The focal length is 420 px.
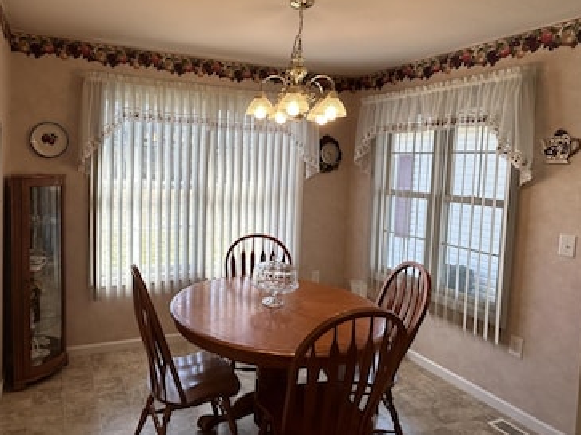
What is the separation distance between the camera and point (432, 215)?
3406 millimetres

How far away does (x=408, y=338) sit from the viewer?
1.96 meters

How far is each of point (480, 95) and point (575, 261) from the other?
3.76 ft

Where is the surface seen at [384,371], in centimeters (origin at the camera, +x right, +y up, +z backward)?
(36, -61, -183)

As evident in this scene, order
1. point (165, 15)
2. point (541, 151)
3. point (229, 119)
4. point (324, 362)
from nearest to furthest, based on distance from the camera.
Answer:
point (324, 362)
point (165, 15)
point (541, 151)
point (229, 119)

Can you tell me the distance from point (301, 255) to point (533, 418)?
196cm

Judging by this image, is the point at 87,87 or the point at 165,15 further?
the point at 87,87

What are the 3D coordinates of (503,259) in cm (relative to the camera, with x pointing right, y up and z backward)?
(130, -25, -292)

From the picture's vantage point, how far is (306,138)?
3.80 meters

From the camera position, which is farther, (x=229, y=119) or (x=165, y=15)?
(x=229, y=119)

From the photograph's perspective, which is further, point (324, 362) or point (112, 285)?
point (112, 285)

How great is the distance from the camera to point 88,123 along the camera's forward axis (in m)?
2.85

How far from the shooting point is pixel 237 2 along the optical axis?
2.15 metres

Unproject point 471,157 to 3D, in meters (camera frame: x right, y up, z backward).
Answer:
(1.22, 0.44, -3.12)

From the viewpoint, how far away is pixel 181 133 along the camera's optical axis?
323 cm

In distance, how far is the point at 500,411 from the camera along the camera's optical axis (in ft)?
9.91

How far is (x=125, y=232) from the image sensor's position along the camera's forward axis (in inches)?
124

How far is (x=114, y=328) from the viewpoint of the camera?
128 inches

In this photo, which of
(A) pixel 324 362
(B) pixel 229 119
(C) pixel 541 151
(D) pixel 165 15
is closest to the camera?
(A) pixel 324 362

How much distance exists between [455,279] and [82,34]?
3.17 metres

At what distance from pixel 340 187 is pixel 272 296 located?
6.29ft

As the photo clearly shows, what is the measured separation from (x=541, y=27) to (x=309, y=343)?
236 cm

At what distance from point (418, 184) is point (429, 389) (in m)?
1.50
